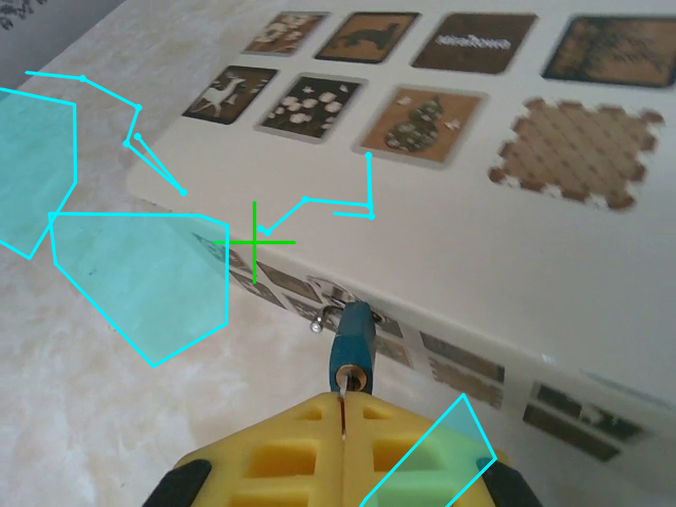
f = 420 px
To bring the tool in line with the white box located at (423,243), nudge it right.
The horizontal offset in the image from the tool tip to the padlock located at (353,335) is 0.003 metres to the right.
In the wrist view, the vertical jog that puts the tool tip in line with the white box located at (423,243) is 0.023 metres up.
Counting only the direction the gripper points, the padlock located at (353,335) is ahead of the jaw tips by 0.018 metres.
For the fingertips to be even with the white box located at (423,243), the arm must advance 0.044 metres.
